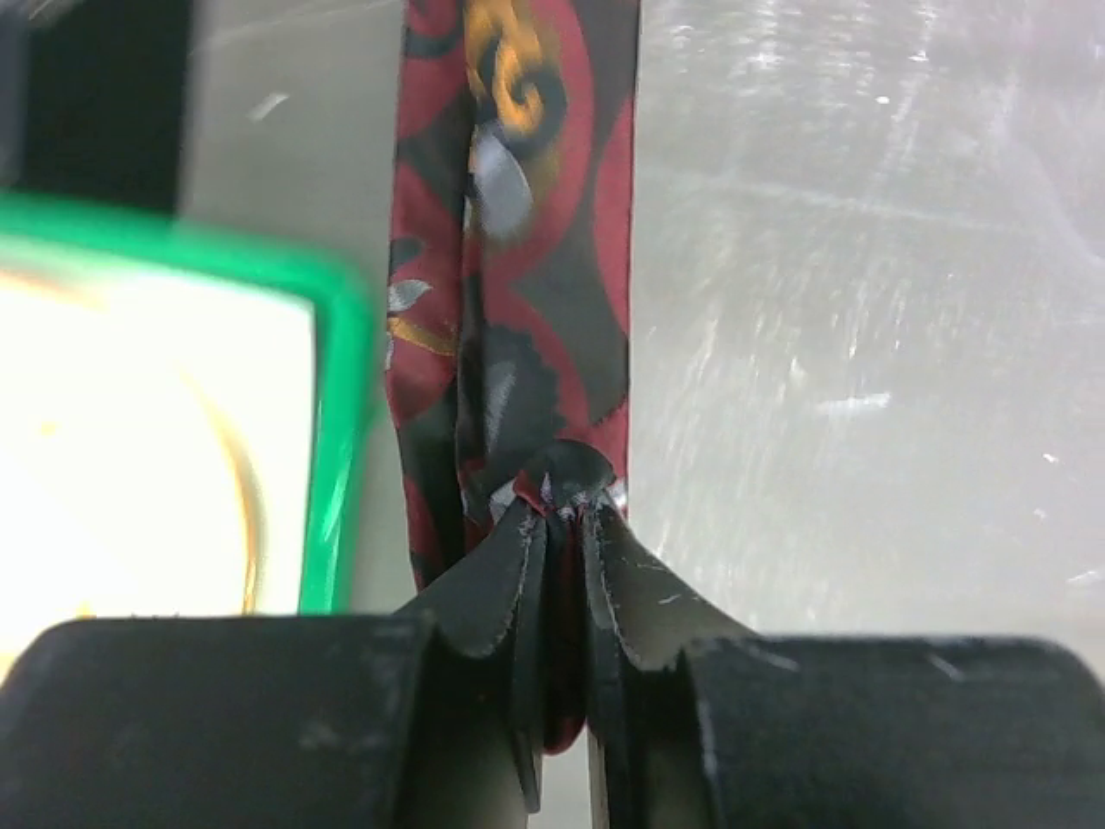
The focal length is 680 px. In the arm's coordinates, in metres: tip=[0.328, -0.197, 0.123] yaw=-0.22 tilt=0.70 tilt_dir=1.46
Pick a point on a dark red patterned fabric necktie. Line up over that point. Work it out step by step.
Dark red patterned fabric necktie: pixel (508, 277)
Where the gripper would land: (595, 416)
Error right in the picture ≈ -0.010 m
Error up in the picture ≈ 0.048 m
Picture right, in the arm's axes = (cos(yaw), sin(yaw)) = (cos(-0.22), sin(-0.22)) = (0.976, -0.218)
Picture up, in the arm's axes = (-sin(yaw), cos(yaw)) = (0.218, 0.976)
Move = error right × picture right + error up × picture up = -0.010 × (0.976, -0.218) + 0.048 × (0.218, 0.976) = (0.001, 0.049) m
Target = tip + move = (0.328, -0.197) + (0.001, 0.049) = (0.329, -0.148) m
Distance to move = √(0.001² + 0.049²) = 0.049 m
Lined up already (within 0.02 m)? 0.049 ≥ 0.02, so no
